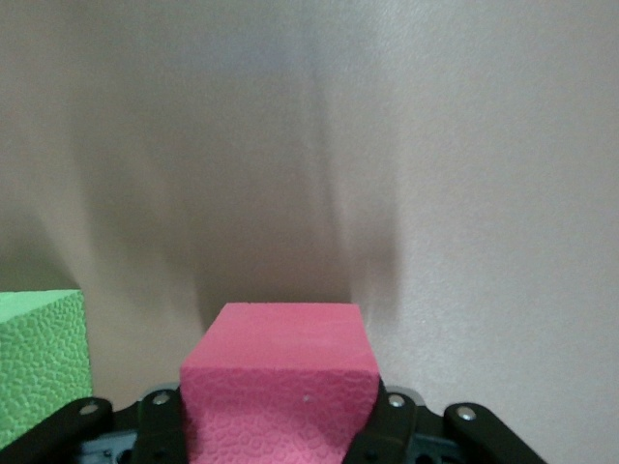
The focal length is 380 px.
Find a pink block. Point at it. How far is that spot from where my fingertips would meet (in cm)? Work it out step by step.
Where the fingertips would meet: at (289, 377), depth ≈ 16.4 cm
Pink block: at (280, 379), depth ≈ 11.3 cm
Ahead = object depth - fingertip depth = 11.3 - 16.4 = -5.1 cm
Right of the fingertips ≈ 0.1 cm
Down from the fingertips ≈ -1.9 cm
Distance = √(ahead² + right² + down²) = √((-5.1)² + 0.1² + (-1.9)²) = 5.4 cm
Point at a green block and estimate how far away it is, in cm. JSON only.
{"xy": [44, 343], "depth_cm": 16.2}
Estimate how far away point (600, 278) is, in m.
0.164
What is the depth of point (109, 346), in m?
0.187
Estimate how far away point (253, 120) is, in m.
0.165
